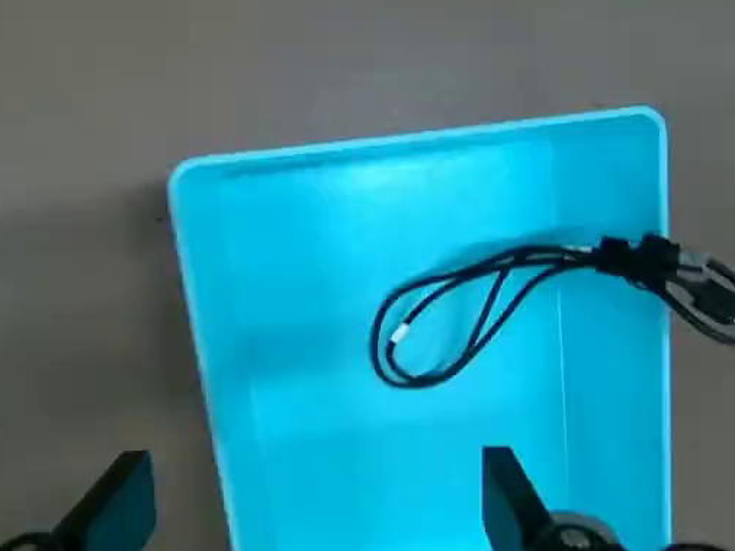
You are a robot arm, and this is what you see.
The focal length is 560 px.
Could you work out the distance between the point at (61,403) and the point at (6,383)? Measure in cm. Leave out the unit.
3.5

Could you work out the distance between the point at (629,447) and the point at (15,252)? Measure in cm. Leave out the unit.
38.9

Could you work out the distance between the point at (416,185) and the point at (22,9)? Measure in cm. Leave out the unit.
25.1

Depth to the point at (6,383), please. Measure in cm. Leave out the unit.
34.7

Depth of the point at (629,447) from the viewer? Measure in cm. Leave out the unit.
34.5

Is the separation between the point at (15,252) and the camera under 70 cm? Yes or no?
yes

